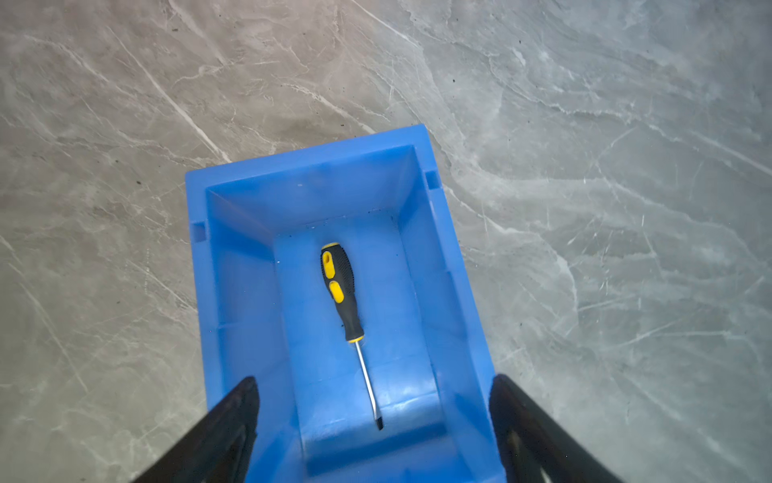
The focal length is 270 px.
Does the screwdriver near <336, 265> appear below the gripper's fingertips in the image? No.
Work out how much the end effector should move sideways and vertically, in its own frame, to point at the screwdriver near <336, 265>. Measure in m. Left 0.035 metres and down 0.042 metres.
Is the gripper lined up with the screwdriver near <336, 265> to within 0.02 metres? No.
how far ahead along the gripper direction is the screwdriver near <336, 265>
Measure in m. 0.143 metres.
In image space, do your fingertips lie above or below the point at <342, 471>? Above.
